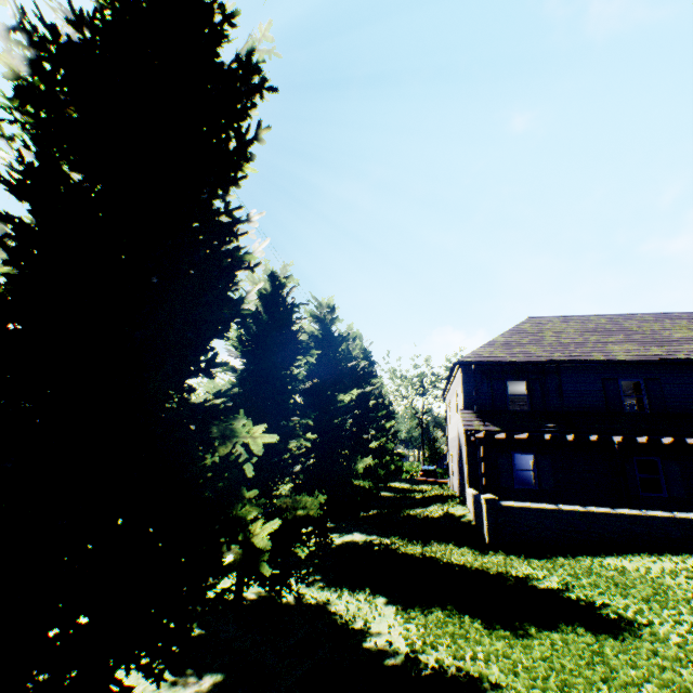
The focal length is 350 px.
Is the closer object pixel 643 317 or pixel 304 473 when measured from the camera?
pixel 304 473

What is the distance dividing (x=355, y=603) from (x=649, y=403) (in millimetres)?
15916

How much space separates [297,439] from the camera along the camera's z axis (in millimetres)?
9656

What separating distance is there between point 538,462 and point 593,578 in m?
8.26

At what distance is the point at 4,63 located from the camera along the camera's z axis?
4145mm

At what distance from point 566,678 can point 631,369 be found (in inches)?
630

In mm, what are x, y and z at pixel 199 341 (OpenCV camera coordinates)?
(-1968, -65, 4648)

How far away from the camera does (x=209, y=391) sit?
9.38m

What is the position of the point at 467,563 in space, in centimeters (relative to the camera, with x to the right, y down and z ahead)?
(358, 644, 1028)

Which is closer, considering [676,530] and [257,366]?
[257,366]

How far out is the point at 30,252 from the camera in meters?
3.90

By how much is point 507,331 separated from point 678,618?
54.1 ft

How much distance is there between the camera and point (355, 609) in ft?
27.2

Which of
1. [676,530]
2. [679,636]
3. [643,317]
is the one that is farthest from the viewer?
[643,317]

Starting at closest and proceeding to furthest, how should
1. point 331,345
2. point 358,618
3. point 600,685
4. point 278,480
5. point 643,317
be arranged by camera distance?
point 600,685
point 358,618
point 278,480
point 331,345
point 643,317

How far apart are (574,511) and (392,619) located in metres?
7.18

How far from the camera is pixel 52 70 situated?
4.34 meters

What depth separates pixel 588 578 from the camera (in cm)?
846

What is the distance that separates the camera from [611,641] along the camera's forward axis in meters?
5.68

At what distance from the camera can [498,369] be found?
17.6m

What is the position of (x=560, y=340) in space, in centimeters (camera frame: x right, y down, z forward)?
(1180, -33, 1912)

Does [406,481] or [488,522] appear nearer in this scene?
[488,522]

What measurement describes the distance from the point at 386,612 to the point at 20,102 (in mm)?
11235
